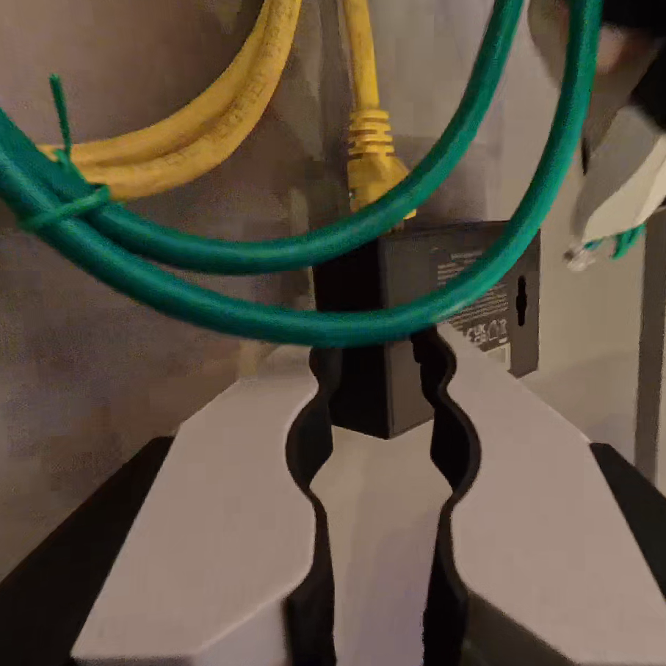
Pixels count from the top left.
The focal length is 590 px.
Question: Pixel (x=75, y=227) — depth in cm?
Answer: Pixel (x=75, y=227) sits 9.1 cm from the camera.

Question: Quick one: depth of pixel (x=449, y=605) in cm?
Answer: In camera coordinates, pixel (x=449, y=605) has a depth of 7.1 cm.

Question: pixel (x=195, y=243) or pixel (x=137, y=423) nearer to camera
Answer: Of the two, pixel (x=195, y=243) and pixel (x=137, y=423), the one nearest the camera is pixel (x=195, y=243).

